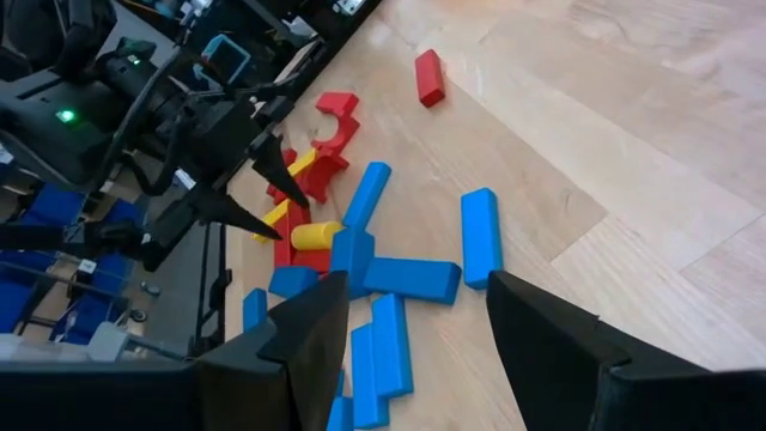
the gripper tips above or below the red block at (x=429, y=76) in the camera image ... below
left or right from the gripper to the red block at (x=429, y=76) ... right
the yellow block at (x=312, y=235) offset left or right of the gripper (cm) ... 8.7 left
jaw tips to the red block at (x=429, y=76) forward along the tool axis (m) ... 0.349
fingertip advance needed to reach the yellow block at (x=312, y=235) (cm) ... 28.1
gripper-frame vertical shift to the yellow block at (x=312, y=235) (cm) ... 10.6 down
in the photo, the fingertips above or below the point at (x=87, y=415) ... above
